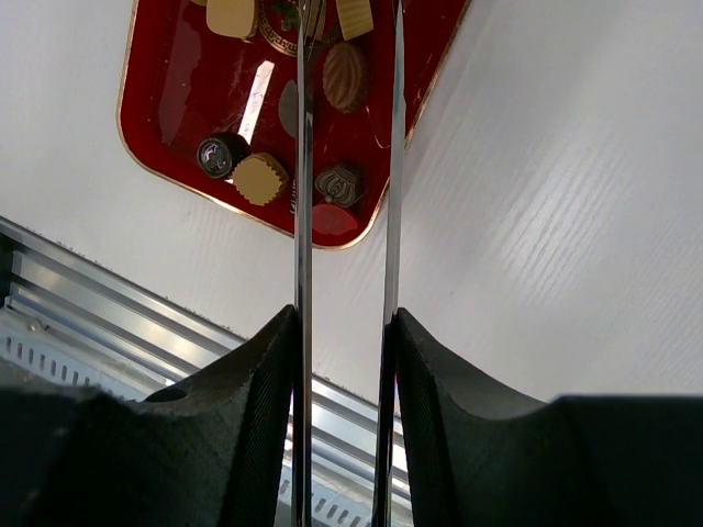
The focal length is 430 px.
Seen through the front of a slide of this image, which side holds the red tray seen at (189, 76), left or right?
Left
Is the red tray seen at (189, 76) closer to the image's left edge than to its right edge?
Yes
